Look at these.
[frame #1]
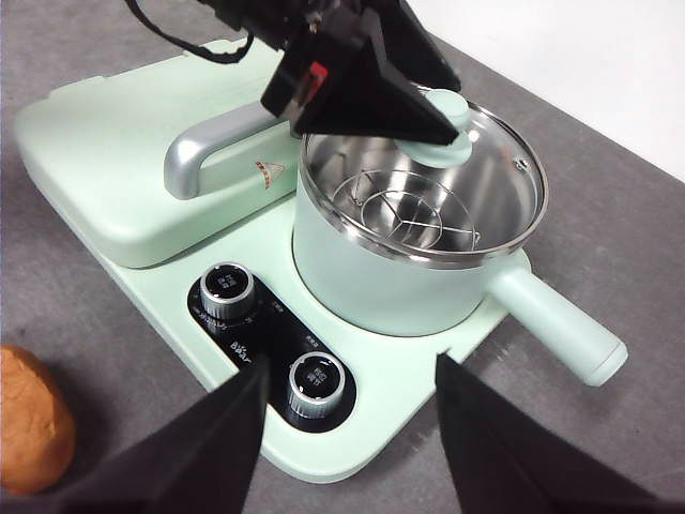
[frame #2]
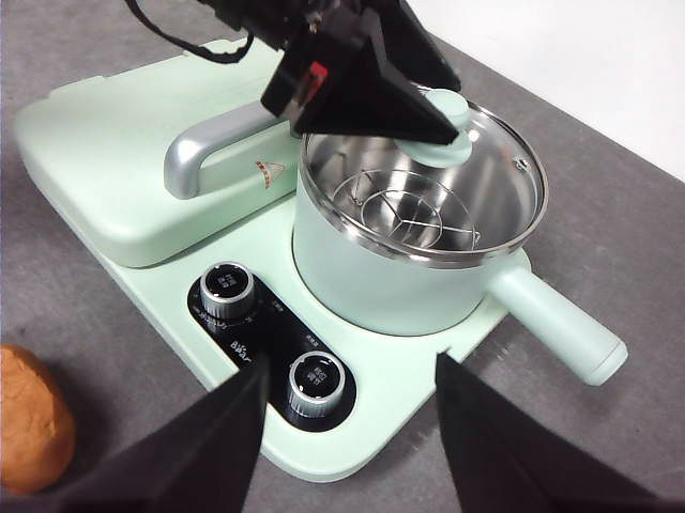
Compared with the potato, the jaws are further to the right in the image.
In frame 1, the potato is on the left.
